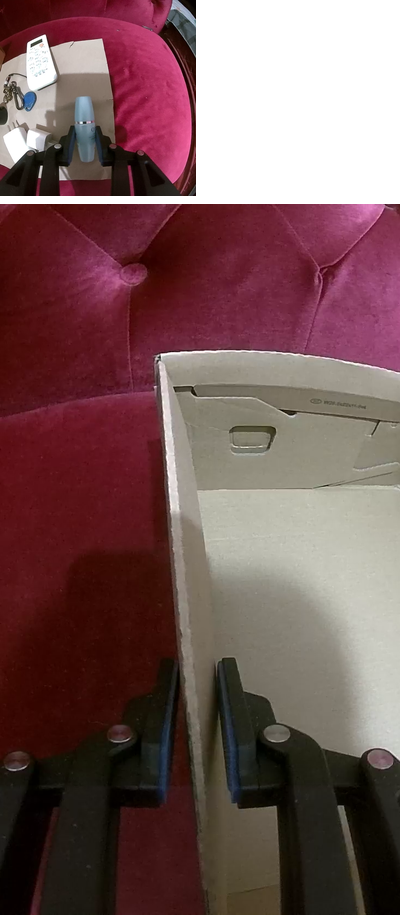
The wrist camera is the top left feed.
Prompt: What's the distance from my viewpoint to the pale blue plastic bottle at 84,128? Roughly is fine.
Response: 0.11m

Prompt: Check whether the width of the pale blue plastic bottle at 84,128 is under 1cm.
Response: Nope

